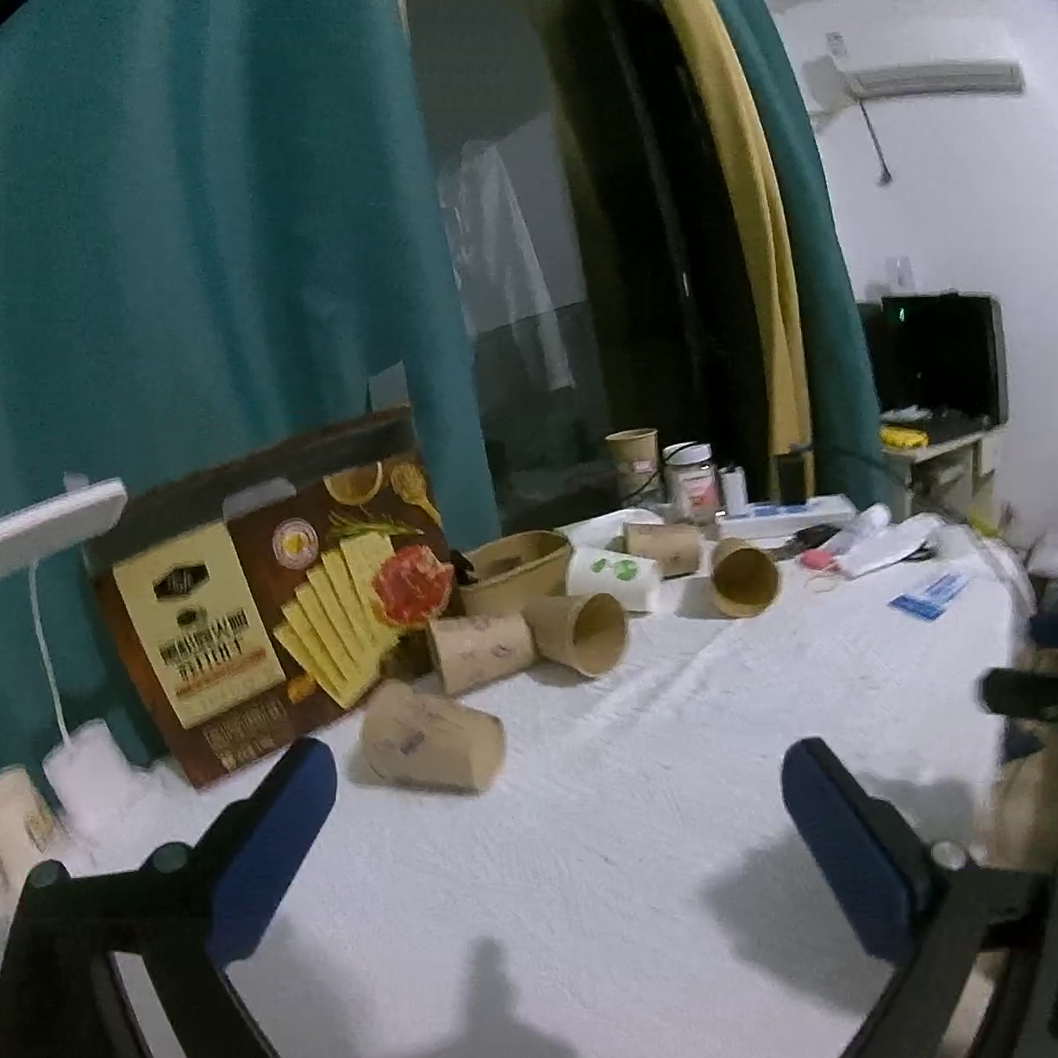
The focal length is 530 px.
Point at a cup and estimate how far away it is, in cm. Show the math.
Position in the image: (474, 652)
Edges: (433, 661), (527, 626)
Size in pixels = sqrt((527 - 433)^2 + (661 - 626)^2) = 100 px
True size ≈ 9.1 cm
Distance = focal length * true size / size in pixels = 530 * 9.1 / 100 = 48.2 cm
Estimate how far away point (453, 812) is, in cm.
33.9
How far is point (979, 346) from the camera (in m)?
1.177
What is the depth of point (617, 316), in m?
1.221
